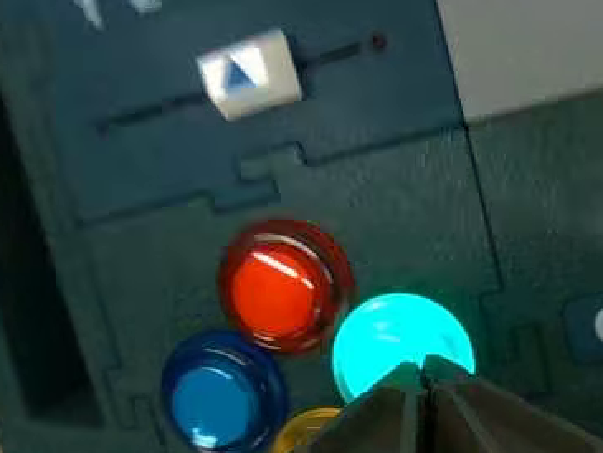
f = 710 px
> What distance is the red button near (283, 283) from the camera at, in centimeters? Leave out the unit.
15.9
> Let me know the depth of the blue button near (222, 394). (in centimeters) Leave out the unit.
16.8
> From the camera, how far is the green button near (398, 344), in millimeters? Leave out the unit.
153
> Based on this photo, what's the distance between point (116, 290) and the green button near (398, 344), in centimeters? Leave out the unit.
7.4
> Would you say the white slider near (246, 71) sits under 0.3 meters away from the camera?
yes
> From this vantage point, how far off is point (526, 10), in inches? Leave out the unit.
5.6
